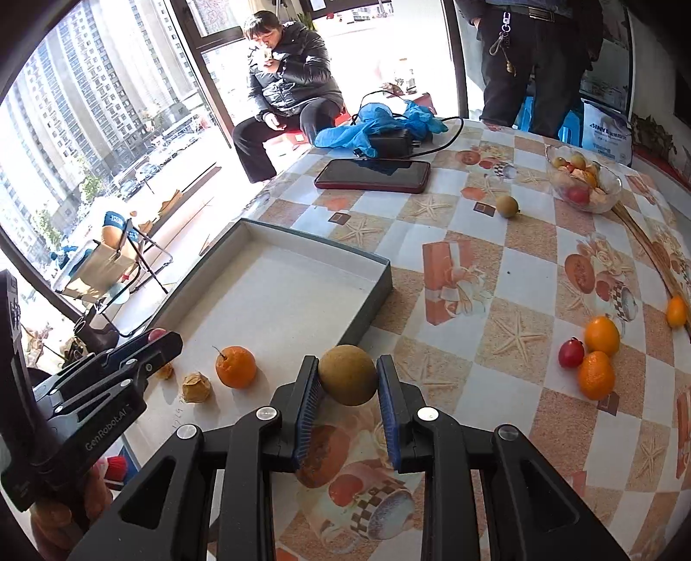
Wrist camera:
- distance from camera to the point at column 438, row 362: 0.193 m.
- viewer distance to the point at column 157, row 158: 1.559 m.
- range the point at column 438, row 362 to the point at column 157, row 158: 2.434 m.
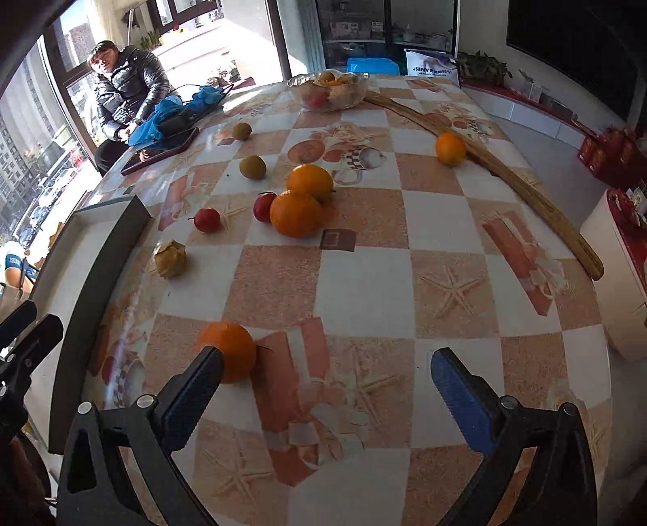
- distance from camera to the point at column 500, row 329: 0.135 m.
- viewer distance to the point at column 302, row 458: 0.112 m.
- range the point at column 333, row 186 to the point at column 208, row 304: 0.146 m.
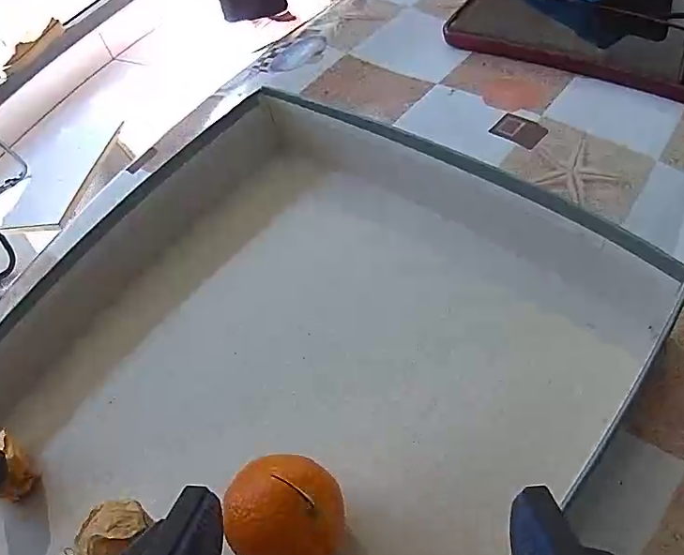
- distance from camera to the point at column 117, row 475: 0.195 m.
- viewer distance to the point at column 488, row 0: 0.337 m.
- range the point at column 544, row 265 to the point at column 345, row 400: 0.091 m.
